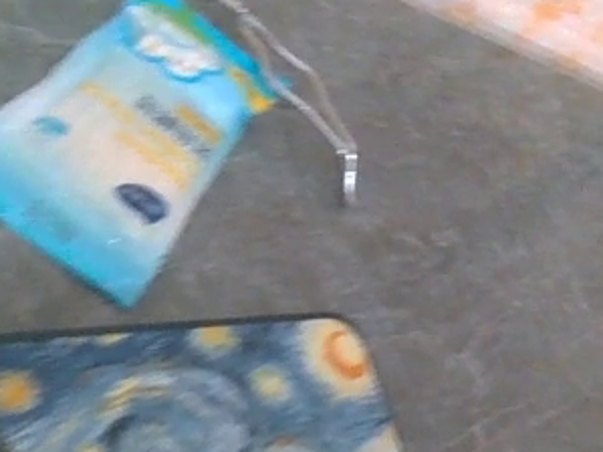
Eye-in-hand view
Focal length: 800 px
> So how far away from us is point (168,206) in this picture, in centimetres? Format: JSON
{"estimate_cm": 37.3}
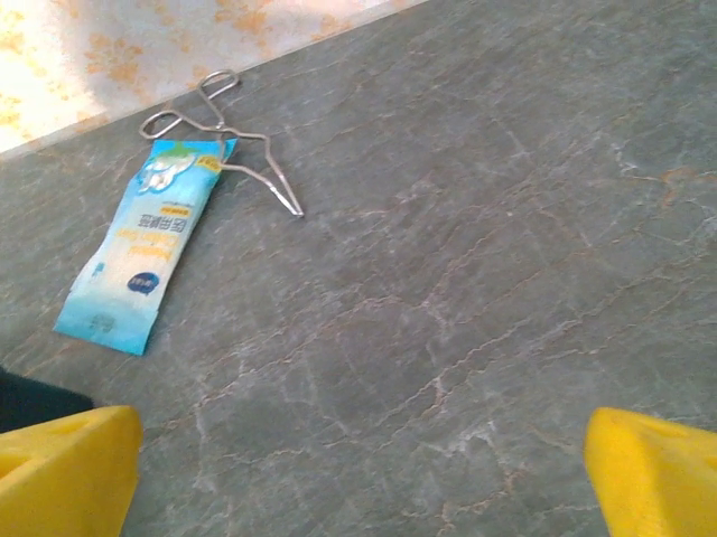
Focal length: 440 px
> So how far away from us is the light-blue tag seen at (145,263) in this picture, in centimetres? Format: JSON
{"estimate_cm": 30.8}
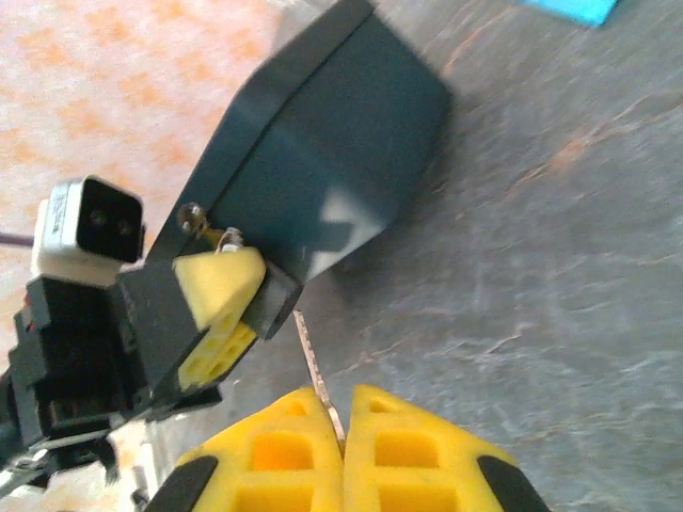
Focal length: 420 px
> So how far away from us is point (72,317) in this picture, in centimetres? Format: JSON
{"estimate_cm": 18.1}
